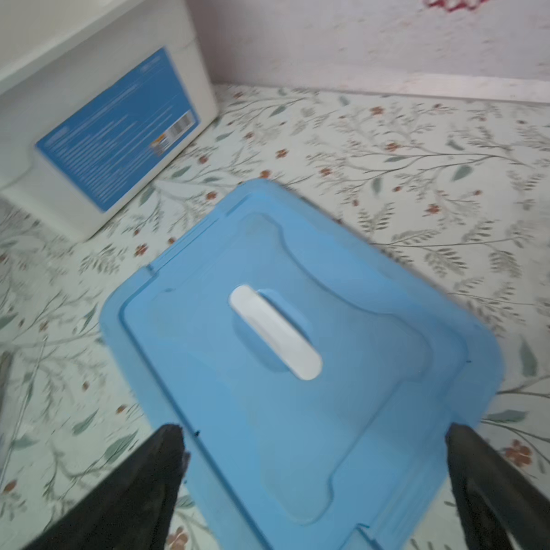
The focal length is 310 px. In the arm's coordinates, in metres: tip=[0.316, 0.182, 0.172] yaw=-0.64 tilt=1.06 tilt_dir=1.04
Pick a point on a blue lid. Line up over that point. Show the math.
Blue lid: pixel (320, 466)
Where the gripper would land: (349, 466)
Gap right in the image ≈ -0.021 m
Gap up in the image ≈ -0.001 m
Image right, in the arm's axes = (cos(yaw), sin(yaw)) = (cos(-0.64), sin(-0.64)) = (0.802, -0.597)
Image up, in the arm's axes = (-sin(yaw), cos(yaw)) = (0.597, 0.802)
Move = gap right × image right + gap up × image up = -0.021 × (0.802, -0.597) + (-0.001) × (0.597, 0.802) = (-0.017, 0.012) m
Goal = tip + move = (0.316, 0.182) + (-0.017, 0.012) = (0.299, 0.194) m
Distance to move = √((-0.017)² + 0.012²) = 0.021 m
Lined up before the move (within 0.02 m)? 0.021 ≥ 0.02, so no
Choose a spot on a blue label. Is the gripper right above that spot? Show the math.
Blue label: pixel (118, 136)
Where the gripper would land: (349, 466)
Gap right in the image ≈ -0.249 m
Gap up in the image ≈ 0.314 m
Image right, in the arm's axes = (cos(yaw), sin(yaw)) = (cos(-0.64), sin(-0.64)) = (0.802, -0.597)
Image up, in the arm's axes = (-sin(yaw), cos(yaw)) = (0.597, 0.802)
Move = gap right × image right + gap up × image up = -0.249 × (0.802, -0.597) + 0.314 × (0.597, 0.802) = (-0.012, 0.400) m
Goal = tip + move = (0.316, 0.182) + (-0.012, 0.400) = (0.304, 0.582) m
Distance to move = √((-0.012)² + 0.400²) = 0.400 m
Lined up (within 0.02 m)? 0.400 ≥ 0.02, so no
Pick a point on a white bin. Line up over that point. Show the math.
White bin: pixel (39, 96)
Where the gripper would land: (349, 466)
Gap right in the image ≈ -0.258 m
Gap up in the image ≈ 0.272 m
Image right, in the arm's axes = (cos(yaw), sin(yaw)) = (cos(-0.64), sin(-0.64)) = (0.802, -0.597)
Image up, in the arm's axes = (-sin(yaw), cos(yaw)) = (0.597, 0.802)
Move = gap right × image right + gap up × image up = -0.258 × (0.802, -0.597) + 0.272 × (0.597, 0.802) = (-0.045, 0.372) m
Goal = tip + move = (0.316, 0.182) + (-0.045, 0.372) = (0.271, 0.554) m
Distance to move = √((-0.045)² + 0.372²) = 0.375 m
Lined up before the move (within 0.02 m)? 0.375 ≥ 0.02, so no
